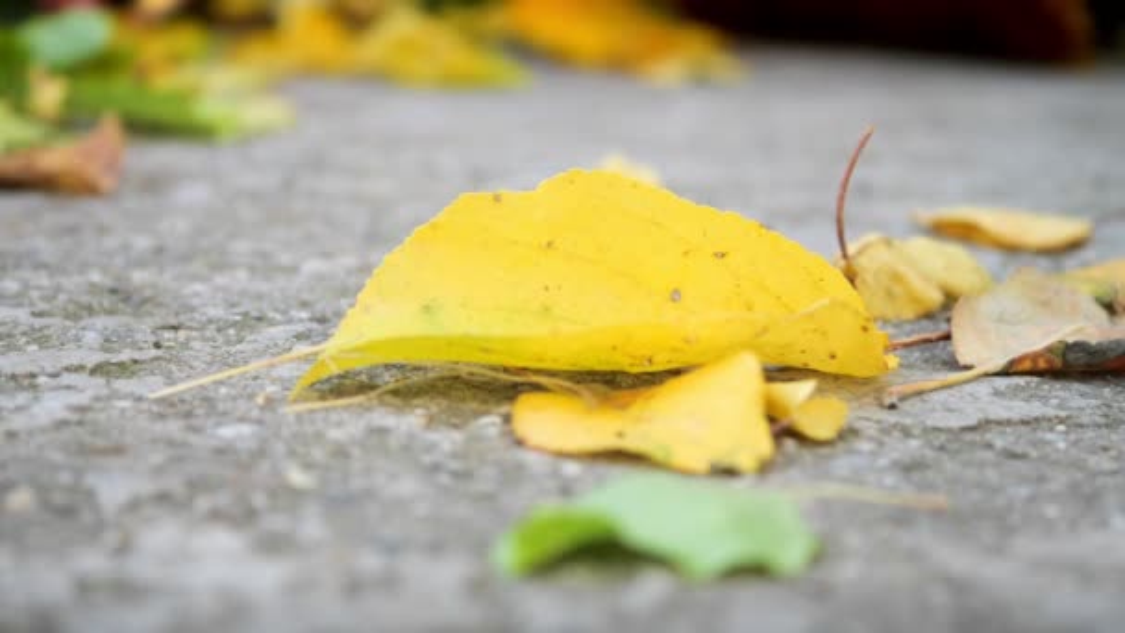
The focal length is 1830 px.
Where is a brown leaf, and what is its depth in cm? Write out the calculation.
Location: (1022, 319)
Edge pixels: (953, 334), (1096, 302)
Size in pixels = sqrt((1096 - 953)^2 + (334 - 302)^2) = 147 px
Real size ≈ 1.8 cm
Distance from the camera = focal length * real size / size in pixels = 1830 * 1.8 / 147 = 22.4 cm
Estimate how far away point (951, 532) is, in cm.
17.5
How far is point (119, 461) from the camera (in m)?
0.18
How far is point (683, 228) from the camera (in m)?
0.20
